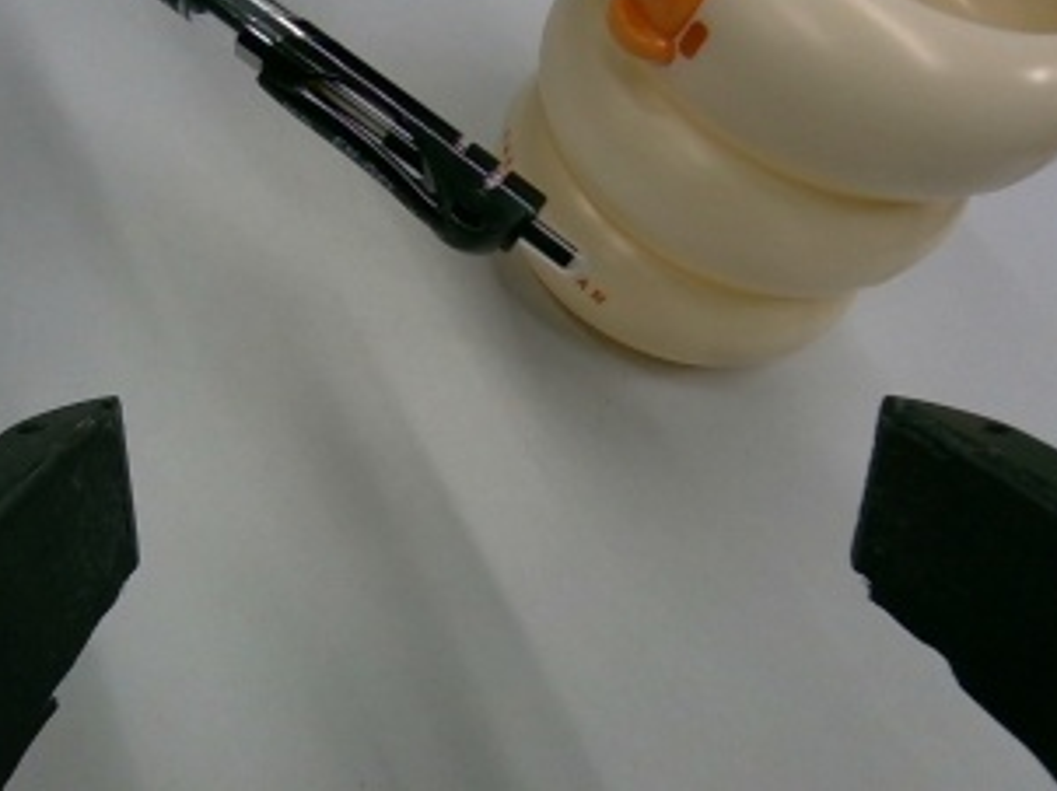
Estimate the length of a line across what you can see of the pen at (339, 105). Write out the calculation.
Physical size ≈ 1.2 cm
Opposite edges: (319, 131), (369, 68)
Size in pixels = √((369 − 319)² + (131 − 68)²) = 80 px
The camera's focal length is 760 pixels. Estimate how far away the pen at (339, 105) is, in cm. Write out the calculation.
Depth = focal length × physical size ÷ size in pixels = 760 × 1.2 ÷ 80 = 11.4 cm
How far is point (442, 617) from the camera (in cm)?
15.5
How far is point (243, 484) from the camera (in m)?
0.159
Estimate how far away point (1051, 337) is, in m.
0.238
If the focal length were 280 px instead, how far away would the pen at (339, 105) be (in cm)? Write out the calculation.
Depth = focal length × physical size ÷ size in pixels = 280 × 1.2 ÷ 80 = 4.2 cm
